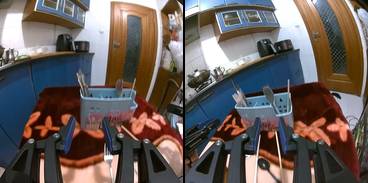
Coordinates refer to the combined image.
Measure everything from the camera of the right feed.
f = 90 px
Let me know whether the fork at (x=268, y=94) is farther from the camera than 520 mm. No
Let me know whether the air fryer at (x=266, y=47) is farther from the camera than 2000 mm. No
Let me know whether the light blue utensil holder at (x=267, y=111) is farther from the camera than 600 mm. No
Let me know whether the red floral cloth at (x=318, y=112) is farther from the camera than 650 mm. No
